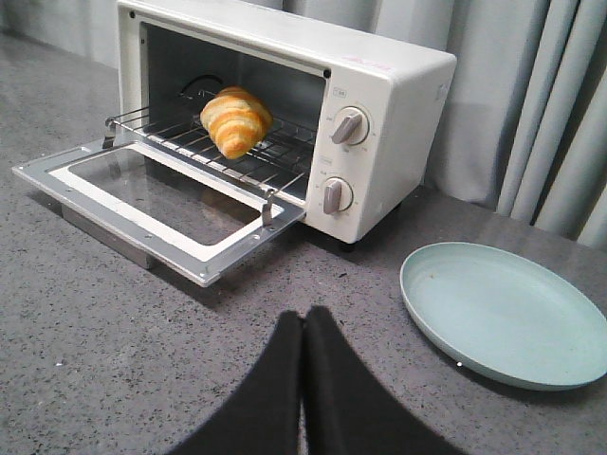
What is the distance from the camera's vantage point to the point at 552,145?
2.059 ft

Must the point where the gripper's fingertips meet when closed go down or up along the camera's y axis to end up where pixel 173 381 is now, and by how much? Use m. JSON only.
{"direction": "down", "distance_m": 0.090}

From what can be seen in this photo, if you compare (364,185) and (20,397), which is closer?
(20,397)

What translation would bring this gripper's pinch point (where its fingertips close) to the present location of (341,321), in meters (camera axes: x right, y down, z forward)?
(0.032, 0.065, 0.315)

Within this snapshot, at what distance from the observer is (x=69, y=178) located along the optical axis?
0.513 metres

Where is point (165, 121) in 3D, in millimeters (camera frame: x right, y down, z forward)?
(-199, -134, 654)

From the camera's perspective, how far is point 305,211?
0.519 metres

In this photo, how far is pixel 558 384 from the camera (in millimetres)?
371

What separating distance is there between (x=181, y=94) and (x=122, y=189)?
0.170 meters

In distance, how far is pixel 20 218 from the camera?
1.624ft

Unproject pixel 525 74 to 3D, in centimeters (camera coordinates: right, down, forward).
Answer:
(29.3, -19.2, 62.9)

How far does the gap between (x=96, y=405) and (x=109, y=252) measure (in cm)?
18.1

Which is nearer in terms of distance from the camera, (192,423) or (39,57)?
(192,423)

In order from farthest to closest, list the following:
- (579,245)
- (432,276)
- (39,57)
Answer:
(39,57), (579,245), (432,276)

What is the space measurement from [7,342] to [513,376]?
1.286 feet

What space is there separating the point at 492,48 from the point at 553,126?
133 millimetres

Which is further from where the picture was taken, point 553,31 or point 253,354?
point 553,31

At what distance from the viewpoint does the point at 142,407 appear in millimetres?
325

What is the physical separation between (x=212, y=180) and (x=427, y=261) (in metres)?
0.265

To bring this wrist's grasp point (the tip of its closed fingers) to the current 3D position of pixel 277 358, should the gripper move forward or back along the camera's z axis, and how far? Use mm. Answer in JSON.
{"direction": "back", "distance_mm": 30}

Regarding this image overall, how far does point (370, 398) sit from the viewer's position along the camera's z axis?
0.074 metres

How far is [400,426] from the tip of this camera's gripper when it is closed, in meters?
0.053

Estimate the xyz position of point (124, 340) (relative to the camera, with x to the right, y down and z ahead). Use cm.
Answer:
(-14.6, 9.9, 37.4)

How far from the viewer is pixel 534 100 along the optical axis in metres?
0.614

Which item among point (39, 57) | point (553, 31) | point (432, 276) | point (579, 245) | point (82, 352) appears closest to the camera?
point (82, 352)

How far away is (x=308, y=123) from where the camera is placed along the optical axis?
75.1 centimetres

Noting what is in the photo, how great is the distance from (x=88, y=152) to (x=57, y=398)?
0.336m
